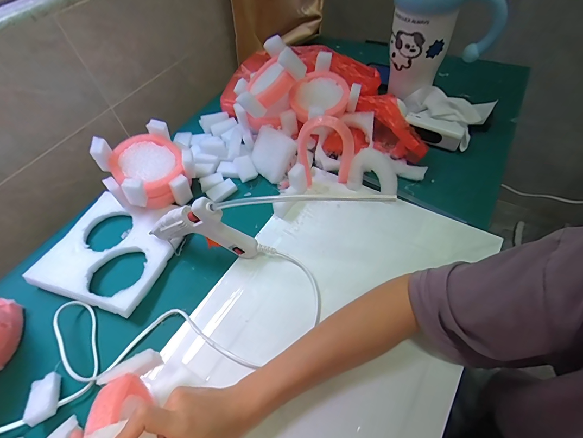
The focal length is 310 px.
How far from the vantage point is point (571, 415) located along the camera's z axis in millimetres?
237

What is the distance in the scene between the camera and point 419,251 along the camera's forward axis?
1.413 ft

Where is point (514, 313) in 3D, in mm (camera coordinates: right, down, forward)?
(177, 75, 246)

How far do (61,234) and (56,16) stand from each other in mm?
378

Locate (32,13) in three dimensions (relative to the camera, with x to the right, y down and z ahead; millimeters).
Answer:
(-402, -318, 482)

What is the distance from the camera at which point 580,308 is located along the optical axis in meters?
0.217

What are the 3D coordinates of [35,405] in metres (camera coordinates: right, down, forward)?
(-0.277, 0.201, 0.335)

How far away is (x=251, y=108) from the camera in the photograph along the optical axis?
1.616 ft

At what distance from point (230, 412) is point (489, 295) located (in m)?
0.249

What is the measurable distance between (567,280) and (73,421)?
467 mm

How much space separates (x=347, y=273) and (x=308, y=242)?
7.0cm

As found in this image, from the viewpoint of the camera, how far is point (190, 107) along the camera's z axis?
0.779 meters

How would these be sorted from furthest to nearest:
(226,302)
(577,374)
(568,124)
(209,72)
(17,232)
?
(568,124)
(209,72)
(17,232)
(226,302)
(577,374)

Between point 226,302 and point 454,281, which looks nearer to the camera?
point 454,281

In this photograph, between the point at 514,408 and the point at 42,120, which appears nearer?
the point at 514,408

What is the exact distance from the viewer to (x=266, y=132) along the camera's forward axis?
0.523 metres

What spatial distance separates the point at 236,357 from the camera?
35.8cm

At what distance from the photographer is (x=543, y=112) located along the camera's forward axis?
103.8 centimetres

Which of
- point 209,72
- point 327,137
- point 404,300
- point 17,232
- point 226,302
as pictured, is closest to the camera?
point 404,300

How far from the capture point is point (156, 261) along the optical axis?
0.438 meters

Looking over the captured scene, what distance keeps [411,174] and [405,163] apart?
1.05 inches

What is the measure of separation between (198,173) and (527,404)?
1.727 feet

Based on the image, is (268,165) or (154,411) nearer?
(154,411)
